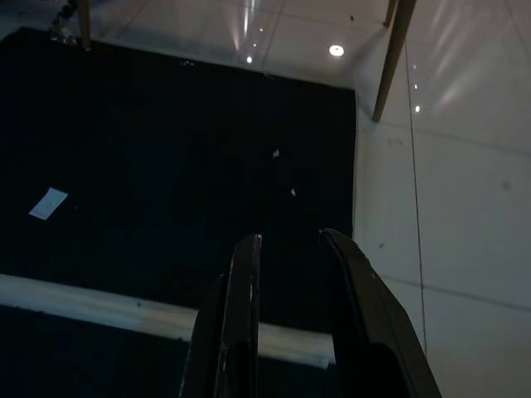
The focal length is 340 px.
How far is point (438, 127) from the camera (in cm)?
114.0
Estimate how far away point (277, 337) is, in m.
0.728
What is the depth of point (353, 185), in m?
0.972
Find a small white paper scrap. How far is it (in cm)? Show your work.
Location: (54, 196)
Edge pixels: (37, 217), (59, 190)
Apparent size = sqrt((59 - 37)^2 + (217 - 190)^2) = 35 px
Actual size ≈ 8.3 cm
Distance from the camera = focal length * actual size / apparent size = 340 * 8.3 / 35 = 80.6 cm
